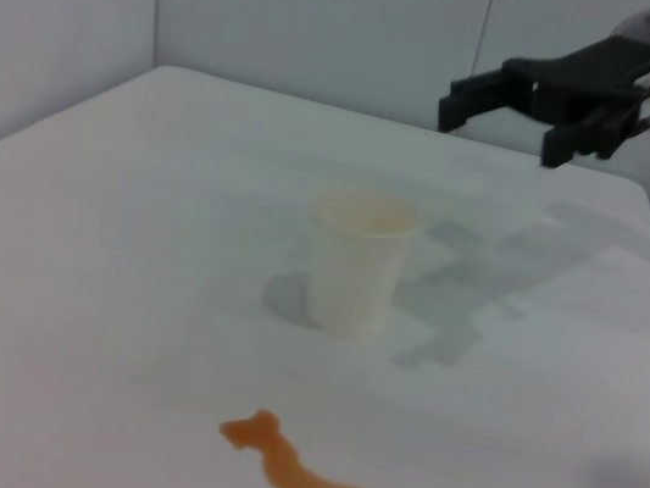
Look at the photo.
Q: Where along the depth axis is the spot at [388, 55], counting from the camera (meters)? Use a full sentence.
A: In camera coordinates, the spot at [388, 55] has a depth of 0.856 m.
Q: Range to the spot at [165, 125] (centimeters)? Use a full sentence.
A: In this image, the depth of the spot at [165, 125] is roughly 75.3 cm.
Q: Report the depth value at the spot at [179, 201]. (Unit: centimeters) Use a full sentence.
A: Relative to the camera, the spot at [179, 201] sits at a depth of 60.7 cm.
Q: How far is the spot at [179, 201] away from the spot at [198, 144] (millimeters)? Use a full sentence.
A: Measured point to point, the spot at [179, 201] and the spot at [198, 144] are 131 mm apart.
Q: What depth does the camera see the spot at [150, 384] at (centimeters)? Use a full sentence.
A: Relative to the camera, the spot at [150, 384] sits at a depth of 40.6 cm.
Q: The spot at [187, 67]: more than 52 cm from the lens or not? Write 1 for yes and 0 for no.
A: 1
